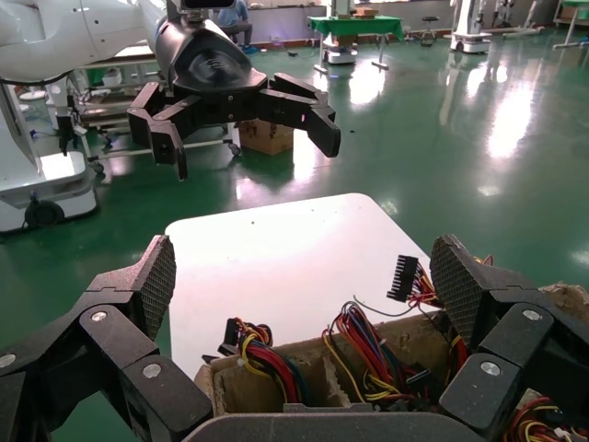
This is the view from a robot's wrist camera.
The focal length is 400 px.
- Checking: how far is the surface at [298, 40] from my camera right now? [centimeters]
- Approximately 647.5 centimeters.
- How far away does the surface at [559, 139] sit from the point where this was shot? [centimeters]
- Approximately 332.8 centimeters.
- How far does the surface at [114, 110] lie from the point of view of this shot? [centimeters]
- Approximately 304.8 centimeters.
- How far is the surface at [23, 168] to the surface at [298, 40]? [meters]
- Approximately 5.382 meters.
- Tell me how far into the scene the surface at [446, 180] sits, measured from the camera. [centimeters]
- Approximately 276.3 centimeters.
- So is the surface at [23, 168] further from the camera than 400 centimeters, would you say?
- No.
